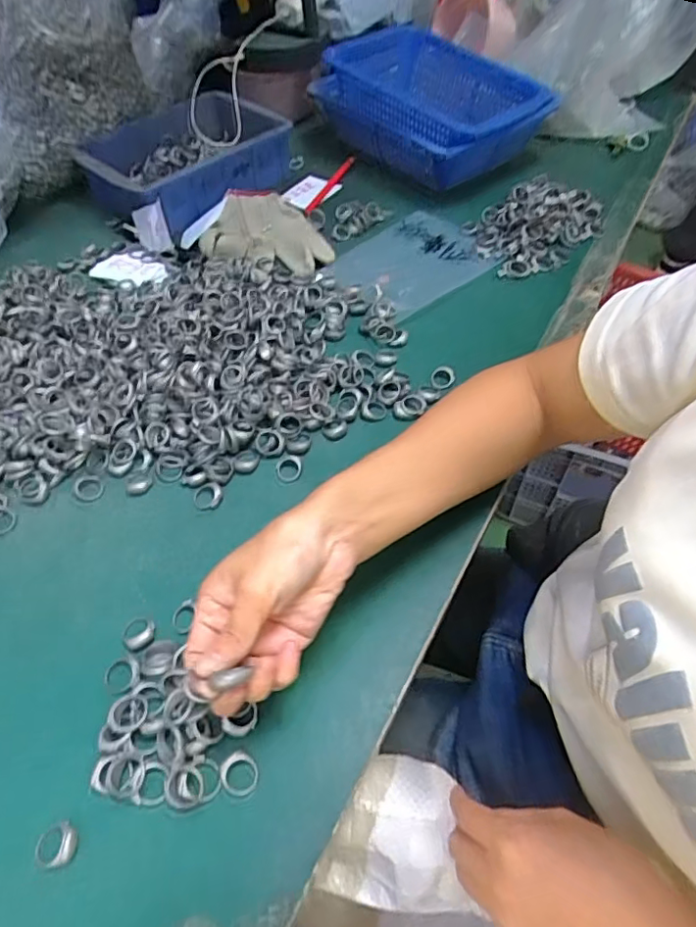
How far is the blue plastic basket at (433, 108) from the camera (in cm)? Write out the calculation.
Endpoints: (322, 58), (522, 151)
Real size ~ 32.0 cm
Apparent size = sqrt((522 - 322)**2 + (151 - 58)**2) = 221 px
Focal length ~ 570 px
Distance from the camera = focal length * real size / apparent size = 570 * 32.0 / 221 = 82.5 cm
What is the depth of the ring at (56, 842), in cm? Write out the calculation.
Endpoints: (56, 823), (56, 869)
Real size ~ 2.6 cm
Apparent size = 869 - 823 = 46 px
Distance from the camera = focal length * real size / apparent size = 570 * 2.6 / 46 = 32.2 cm
